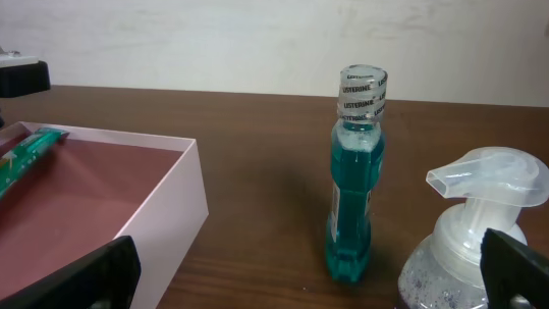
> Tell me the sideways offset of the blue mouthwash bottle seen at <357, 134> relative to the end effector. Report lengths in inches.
1.5in right
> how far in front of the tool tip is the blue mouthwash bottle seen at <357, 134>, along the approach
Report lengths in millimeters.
125mm
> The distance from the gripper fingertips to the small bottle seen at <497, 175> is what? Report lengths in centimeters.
9.7cm
